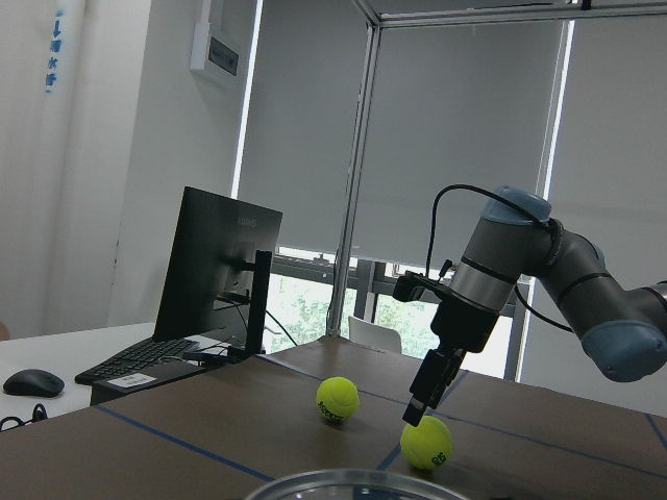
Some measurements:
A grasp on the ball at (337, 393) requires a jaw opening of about 7 cm.
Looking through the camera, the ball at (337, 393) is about 75 cm away.
